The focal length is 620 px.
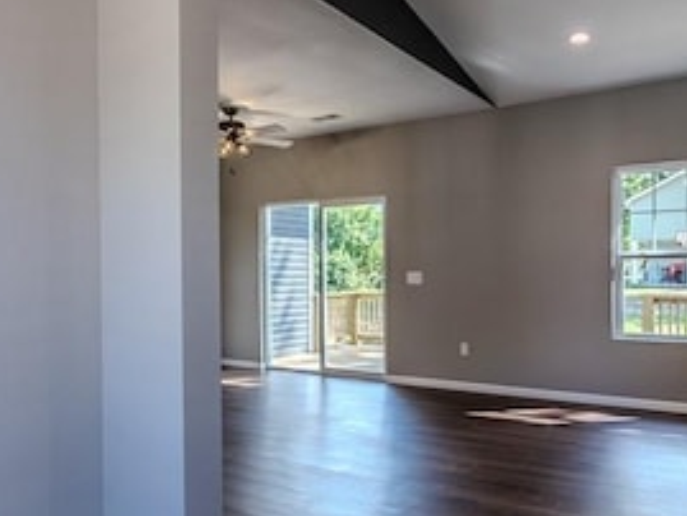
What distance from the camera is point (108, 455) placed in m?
1.55

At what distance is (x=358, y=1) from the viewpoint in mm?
3770

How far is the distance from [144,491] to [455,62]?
4.47 metres

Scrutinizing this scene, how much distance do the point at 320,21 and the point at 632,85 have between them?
3.16 meters

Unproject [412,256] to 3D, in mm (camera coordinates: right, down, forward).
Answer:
(749, 2, 6594)

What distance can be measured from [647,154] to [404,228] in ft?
8.00

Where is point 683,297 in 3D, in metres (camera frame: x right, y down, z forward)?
(2.90, 0.35, 5.20)

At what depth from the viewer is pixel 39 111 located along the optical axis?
4.81 ft

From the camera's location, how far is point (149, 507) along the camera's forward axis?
147cm

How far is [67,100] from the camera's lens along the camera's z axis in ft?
4.99

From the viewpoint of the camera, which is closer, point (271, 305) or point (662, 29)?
point (662, 29)

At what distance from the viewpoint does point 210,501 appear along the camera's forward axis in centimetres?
147

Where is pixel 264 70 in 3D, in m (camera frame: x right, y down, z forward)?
(-0.58, -1.38, 4.65)

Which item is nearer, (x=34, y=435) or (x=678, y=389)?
(x=34, y=435)

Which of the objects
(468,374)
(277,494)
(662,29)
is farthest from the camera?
(468,374)

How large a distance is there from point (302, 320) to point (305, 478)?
443cm

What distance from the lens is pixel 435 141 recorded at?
6.43 m

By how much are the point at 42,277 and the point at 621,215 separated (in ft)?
16.9

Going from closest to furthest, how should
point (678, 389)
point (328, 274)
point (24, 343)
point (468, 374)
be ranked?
point (24, 343)
point (678, 389)
point (468, 374)
point (328, 274)

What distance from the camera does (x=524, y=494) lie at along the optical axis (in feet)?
10.7

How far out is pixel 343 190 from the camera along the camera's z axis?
7059 millimetres

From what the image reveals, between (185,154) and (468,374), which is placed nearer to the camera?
(185,154)

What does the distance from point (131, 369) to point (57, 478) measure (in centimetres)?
31
